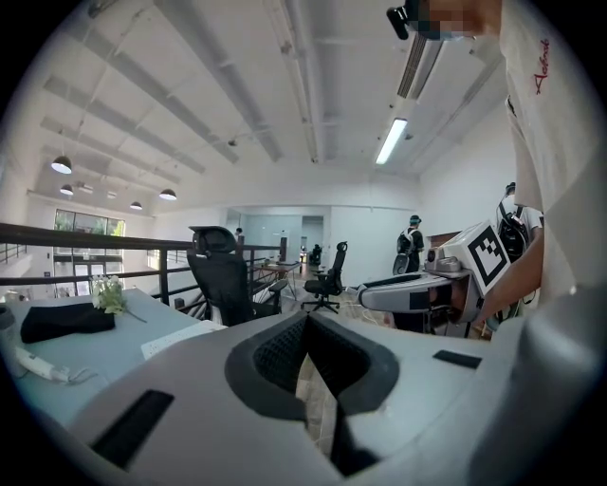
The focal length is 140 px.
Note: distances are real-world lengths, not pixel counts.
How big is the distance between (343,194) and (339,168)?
794 mm

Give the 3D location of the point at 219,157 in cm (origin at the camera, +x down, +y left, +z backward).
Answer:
(-266.2, 274.4, -377.1)

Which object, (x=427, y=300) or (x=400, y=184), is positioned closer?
(x=427, y=300)

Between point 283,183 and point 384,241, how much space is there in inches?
126.84

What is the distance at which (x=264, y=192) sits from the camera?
159.39 inches

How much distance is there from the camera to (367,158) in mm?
3370

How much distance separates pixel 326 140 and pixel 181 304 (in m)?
4.715

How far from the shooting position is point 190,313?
85.87 inches

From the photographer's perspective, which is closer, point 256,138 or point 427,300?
point 427,300

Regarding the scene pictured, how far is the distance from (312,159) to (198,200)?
169.44 inches

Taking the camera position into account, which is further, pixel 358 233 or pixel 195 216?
pixel 195 216

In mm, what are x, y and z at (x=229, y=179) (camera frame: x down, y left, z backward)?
(-2061, 2603, -4305)

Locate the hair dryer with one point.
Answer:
(38, 365)

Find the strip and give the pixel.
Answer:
(175, 341)

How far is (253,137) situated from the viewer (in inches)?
107.61

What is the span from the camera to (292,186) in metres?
3.903

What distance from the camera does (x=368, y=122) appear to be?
7.280 ft

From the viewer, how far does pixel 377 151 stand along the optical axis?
2.956 metres

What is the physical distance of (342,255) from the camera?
7.039ft
